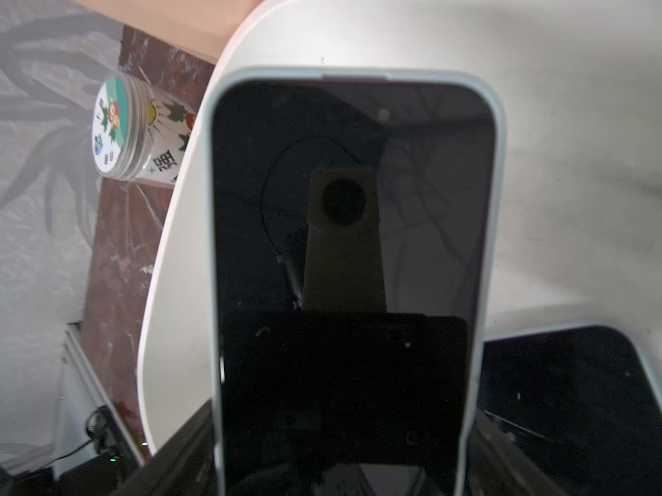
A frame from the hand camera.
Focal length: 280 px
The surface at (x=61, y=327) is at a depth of 22.4in.
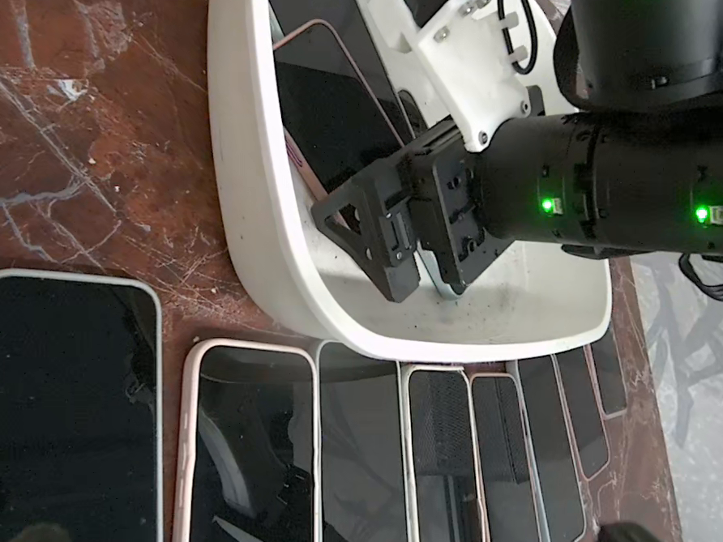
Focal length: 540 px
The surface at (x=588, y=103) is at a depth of 8.5in.
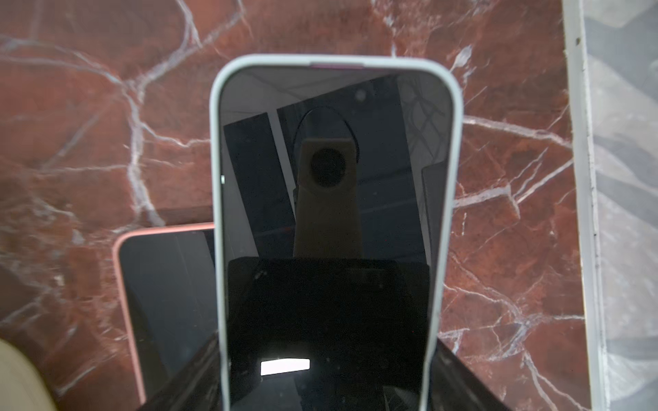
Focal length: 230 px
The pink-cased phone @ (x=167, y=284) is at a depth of 5.7in.
